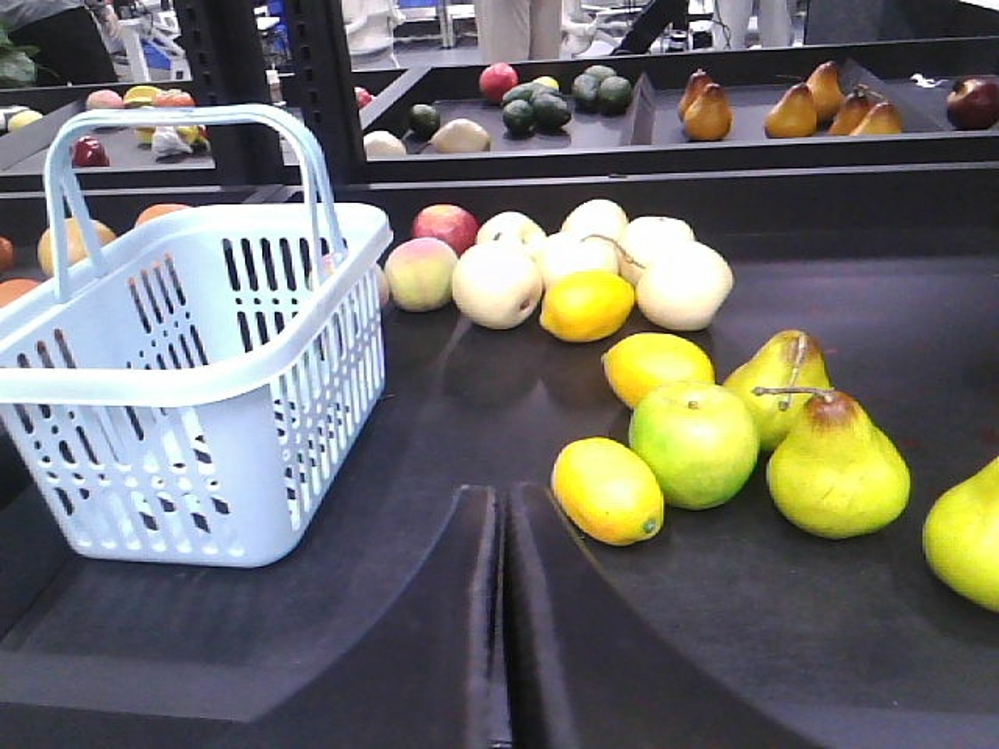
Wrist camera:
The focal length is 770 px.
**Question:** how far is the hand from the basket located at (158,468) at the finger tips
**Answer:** approximately 37.0 centimetres

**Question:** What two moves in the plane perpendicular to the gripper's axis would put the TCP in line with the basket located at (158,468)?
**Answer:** 18.6 centimetres to the left; 14.8 centimetres down

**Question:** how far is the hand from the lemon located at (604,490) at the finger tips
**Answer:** approximately 34.5 centimetres

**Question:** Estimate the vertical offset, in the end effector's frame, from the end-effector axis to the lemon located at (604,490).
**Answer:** 17.0 centimetres down

